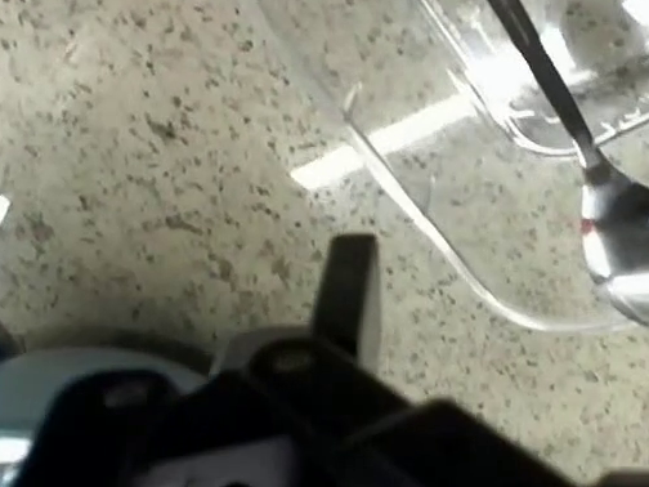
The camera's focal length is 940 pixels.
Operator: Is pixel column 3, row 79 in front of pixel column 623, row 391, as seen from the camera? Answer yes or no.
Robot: yes
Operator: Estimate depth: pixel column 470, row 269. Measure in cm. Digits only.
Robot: 41.2
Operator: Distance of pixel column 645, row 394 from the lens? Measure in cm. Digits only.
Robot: 44.6
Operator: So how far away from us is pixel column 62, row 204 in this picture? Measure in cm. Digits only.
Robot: 42.1
